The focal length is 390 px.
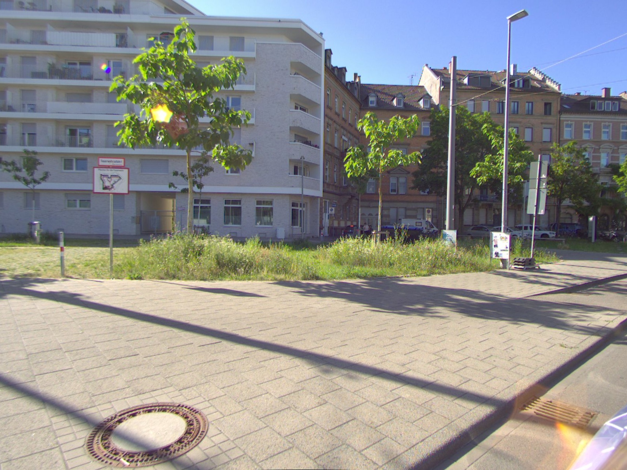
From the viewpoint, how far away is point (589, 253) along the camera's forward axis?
71.7 feet

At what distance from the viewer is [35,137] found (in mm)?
32498

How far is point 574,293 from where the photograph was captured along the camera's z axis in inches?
366

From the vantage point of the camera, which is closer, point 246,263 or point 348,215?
point 246,263

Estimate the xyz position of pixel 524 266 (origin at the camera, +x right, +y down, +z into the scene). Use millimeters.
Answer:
(7507, 1076, 14038)

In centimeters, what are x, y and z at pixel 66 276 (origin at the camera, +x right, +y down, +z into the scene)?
(-536, 88, 836)

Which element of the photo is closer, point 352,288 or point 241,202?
point 352,288

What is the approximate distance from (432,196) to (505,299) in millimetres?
44530

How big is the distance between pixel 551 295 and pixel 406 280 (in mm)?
3091

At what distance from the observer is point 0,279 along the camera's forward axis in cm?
782

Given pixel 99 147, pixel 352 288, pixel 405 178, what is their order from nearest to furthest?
pixel 352 288
pixel 99 147
pixel 405 178

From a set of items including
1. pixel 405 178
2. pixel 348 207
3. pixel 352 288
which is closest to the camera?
pixel 352 288

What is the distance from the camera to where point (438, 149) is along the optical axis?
32281 millimetres

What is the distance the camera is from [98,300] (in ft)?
20.1

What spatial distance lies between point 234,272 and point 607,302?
8078 mm

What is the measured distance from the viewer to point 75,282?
7610mm

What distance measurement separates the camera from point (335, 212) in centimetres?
4212

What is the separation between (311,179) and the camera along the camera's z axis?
117 feet

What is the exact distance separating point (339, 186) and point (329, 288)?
35.3m

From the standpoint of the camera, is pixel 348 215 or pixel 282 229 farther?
pixel 348 215

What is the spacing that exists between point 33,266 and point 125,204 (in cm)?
2590

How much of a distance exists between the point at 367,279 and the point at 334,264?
323 centimetres

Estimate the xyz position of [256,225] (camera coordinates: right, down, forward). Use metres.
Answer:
(-5.14, -0.84, 34.66)
